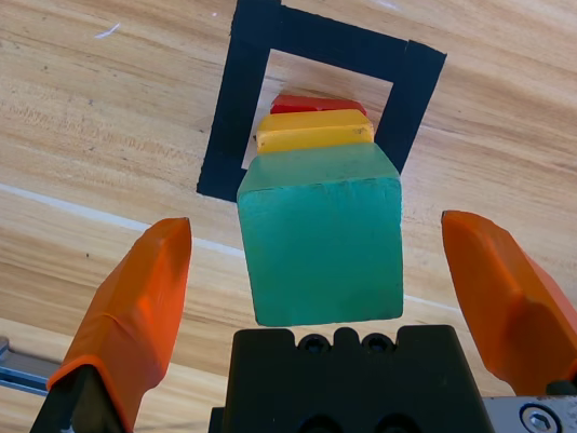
What depth does the camera see the spot at pixel (371,246) at in cm? Return JSON.
=> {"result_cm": 11.6}
What depth does the camera see the spot at pixel (70,254) at in cm? Return JSON.
=> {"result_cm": 25.1}
What depth does the camera see the small plain yellow cube seen at (313,132) at in cm? Return JSON.
=> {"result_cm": 14.6}
What depth does the camera see the small matte teal-green cube seen at (321,234) at in cm? Return JSON.
=> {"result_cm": 11.5}
What depth does the camera see the spot at pixel (357,219) at in cm? Return JSON.
=> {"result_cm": 11.4}
What depth does the camera see the spot at pixel (98,4) at in cm? Return JSON.
=> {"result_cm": 20.0}
What distance is the spot at pixel (569,119) from the camera at in cm? Return JSON.
=> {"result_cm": 20.8}
